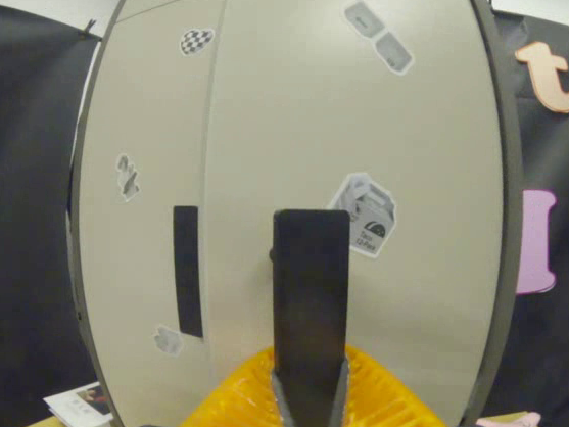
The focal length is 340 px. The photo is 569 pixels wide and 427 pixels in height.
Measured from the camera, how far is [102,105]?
0.381 m

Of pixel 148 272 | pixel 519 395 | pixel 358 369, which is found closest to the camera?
pixel 358 369

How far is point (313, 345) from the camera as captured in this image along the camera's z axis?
0.381 feet

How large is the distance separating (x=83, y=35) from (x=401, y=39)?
4.048 feet

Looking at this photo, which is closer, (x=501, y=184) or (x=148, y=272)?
(x=501, y=184)

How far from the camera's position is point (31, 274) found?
77.2 centimetres

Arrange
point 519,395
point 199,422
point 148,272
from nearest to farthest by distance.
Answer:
point 199,422
point 148,272
point 519,395

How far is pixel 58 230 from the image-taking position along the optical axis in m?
0.895

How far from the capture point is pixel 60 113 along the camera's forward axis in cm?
87.4

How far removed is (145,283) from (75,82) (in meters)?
1.020

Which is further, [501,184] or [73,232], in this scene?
[73,232]

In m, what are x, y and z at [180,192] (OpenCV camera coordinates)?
(-0.112, -0.026, 0.339)

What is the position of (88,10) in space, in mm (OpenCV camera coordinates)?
(-787, -898, 864)

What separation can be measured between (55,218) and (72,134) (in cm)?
32.8

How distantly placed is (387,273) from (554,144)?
80.3 cm

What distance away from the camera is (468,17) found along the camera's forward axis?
23.4 centimetres

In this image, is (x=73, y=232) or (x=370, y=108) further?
(x=73, y=232)

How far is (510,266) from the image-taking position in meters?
0.233

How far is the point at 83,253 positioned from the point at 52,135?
763 millimetres

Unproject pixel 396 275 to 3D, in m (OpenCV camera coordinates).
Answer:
(0.092, 0.057, 0.252)

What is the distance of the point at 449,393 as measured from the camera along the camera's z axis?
0.247 meters

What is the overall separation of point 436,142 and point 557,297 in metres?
0.792

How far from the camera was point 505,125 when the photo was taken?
23.1 centimetres
